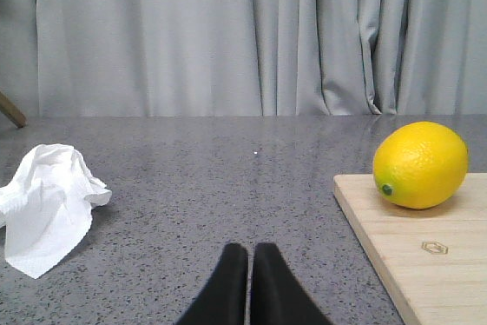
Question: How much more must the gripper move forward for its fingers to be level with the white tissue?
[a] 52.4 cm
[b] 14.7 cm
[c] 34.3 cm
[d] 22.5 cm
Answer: d

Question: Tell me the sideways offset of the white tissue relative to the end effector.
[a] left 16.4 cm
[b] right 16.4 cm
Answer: a

